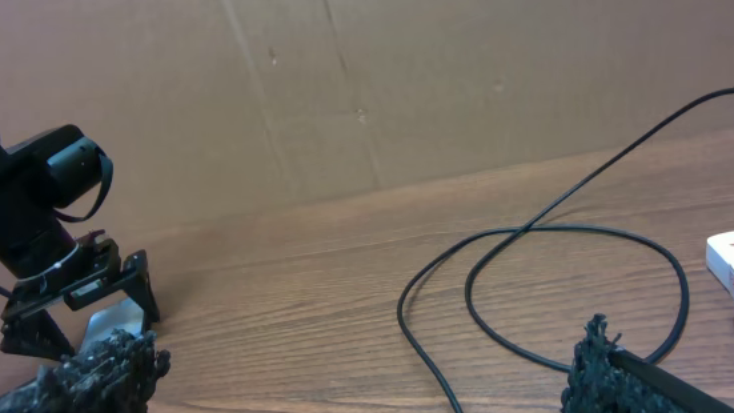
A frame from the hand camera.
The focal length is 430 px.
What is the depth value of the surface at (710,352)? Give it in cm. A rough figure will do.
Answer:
around 28 centimetres
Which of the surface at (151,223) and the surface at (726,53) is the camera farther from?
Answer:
the surface at (151,223)
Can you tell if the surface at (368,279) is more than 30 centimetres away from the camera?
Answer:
yes
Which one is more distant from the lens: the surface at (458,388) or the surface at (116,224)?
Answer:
the surface at (116,224)
